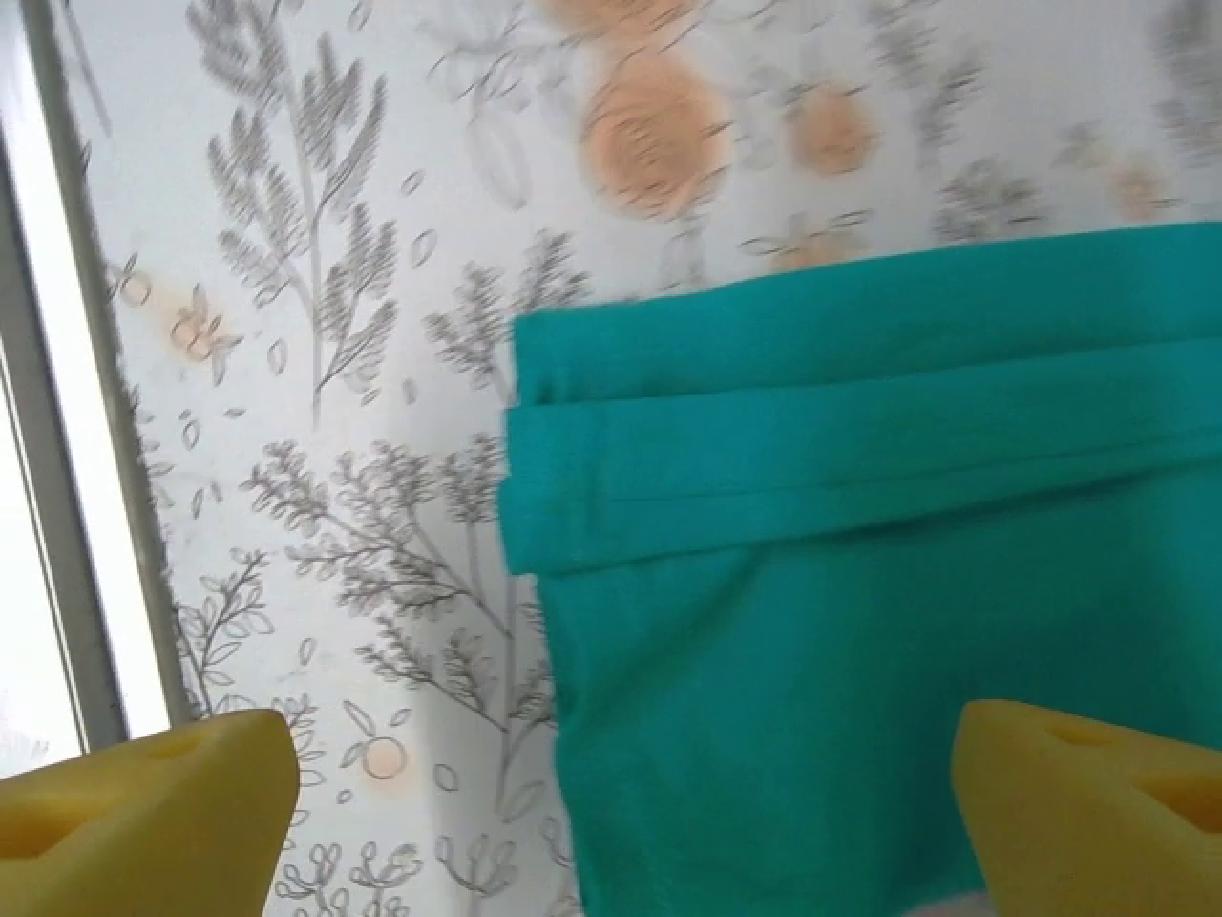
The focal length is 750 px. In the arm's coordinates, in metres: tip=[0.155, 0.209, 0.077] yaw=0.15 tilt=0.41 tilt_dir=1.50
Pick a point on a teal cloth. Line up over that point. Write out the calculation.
Teal cloth: at (825, 507)
Spot straight below the gripper: (598, 638)
Gap right in the image ≈ 0.044 m
Gap up in the image ≈ 0.024 m
Image right, in the arm's axes = (cos(yaw), sin(yaw)) = (cos(0.15), sin(0.15)) = (0.989, 0.149)
Image up, in the arm's axes = (-sin(yaw), cos(yaw)) = (-0.149, 0.989)
Move = gap right × image right + gap up × image up = 0.044 × (0.989, 0.149) + 0.024 × (-0.149, 0.989) = (0.040, 0.030) m
New position = tip + move = (0.155, 0.209) + (0.040, 0.030) = (0.195, 0.239) m
Distance to move = √(0.040² + 0.030²) = 0.050 m
Lined up to begin with (within 0.02 m)? 0.050 ≥ 0.02, so no
